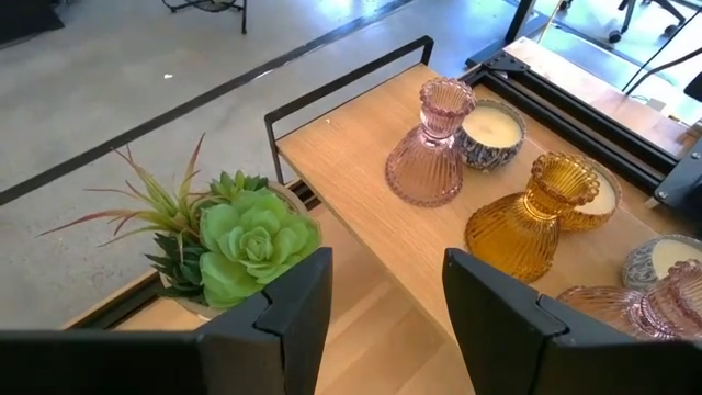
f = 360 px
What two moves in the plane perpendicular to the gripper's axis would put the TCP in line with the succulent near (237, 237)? 9.9 cm left / 6.2 cm down
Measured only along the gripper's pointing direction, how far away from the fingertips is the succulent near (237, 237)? approximately 14.6 cm
